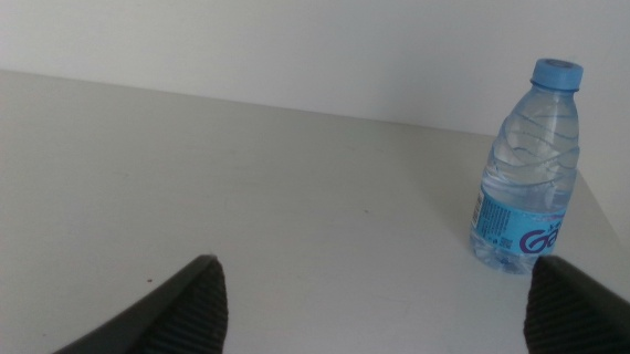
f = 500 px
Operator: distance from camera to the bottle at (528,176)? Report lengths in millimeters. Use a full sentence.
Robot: From where the picture was taken, the bottle at (528,176) is about 350 millimeters away.
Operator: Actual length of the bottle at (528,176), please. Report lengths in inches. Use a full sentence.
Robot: In real life, the bottle at (528,176) is about 6.3 inches long.
